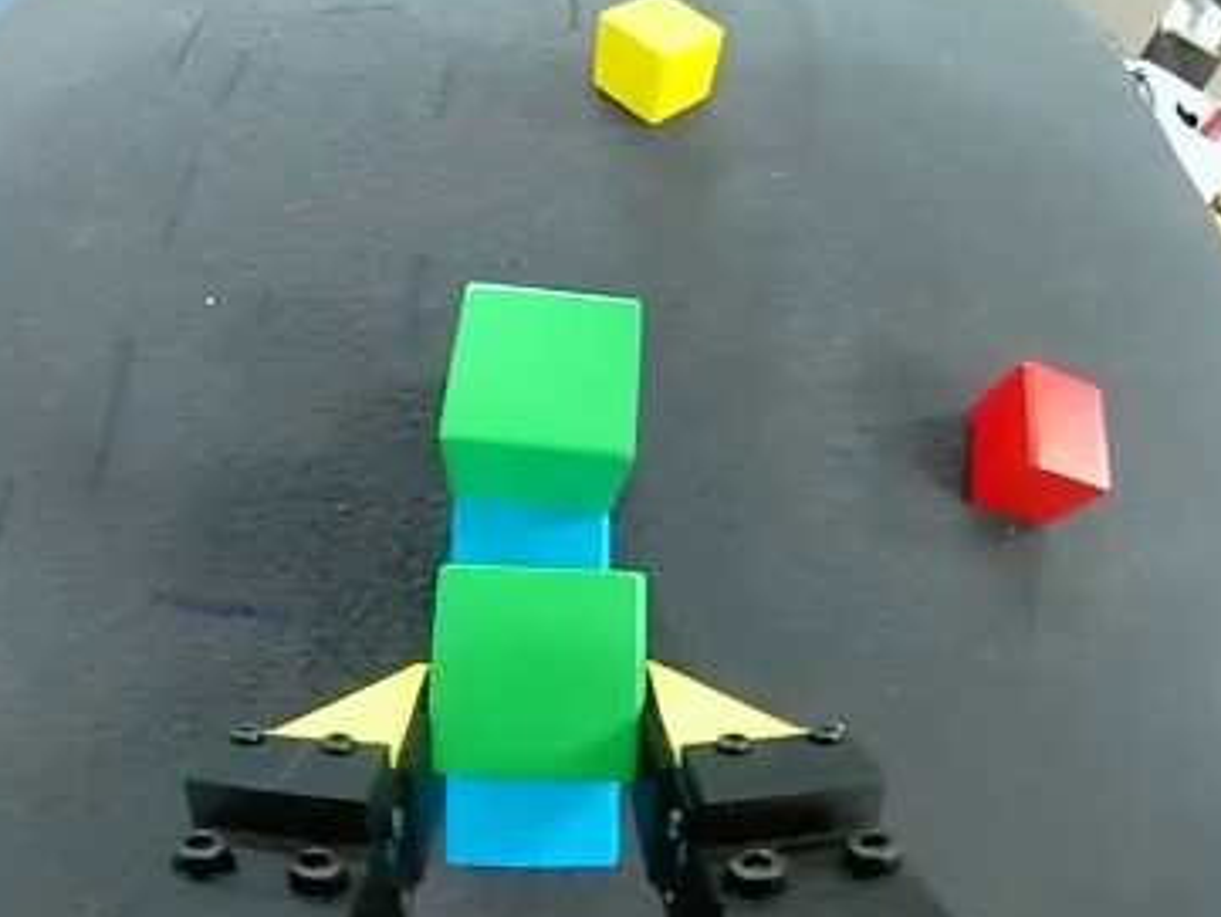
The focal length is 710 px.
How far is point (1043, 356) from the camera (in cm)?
19.0
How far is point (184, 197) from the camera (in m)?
0.209
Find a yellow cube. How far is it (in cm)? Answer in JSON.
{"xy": [654, 59], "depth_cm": 20.3}
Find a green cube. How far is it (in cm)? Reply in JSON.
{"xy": [549, 363], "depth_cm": 11.4}
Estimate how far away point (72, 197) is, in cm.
21.1
